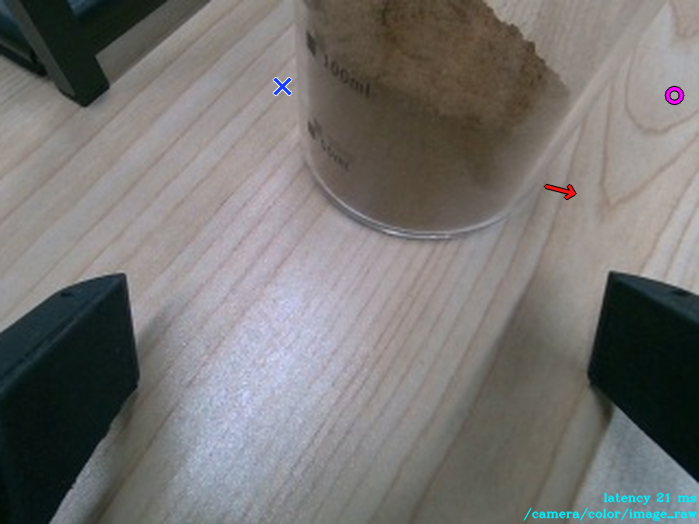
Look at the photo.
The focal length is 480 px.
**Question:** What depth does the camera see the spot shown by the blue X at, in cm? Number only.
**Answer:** 17.2

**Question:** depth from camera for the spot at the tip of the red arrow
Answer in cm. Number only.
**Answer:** 16.0

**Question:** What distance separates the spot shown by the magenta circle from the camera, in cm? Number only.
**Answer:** 18.3

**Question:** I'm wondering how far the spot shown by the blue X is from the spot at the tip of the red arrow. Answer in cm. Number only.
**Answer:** 10.6

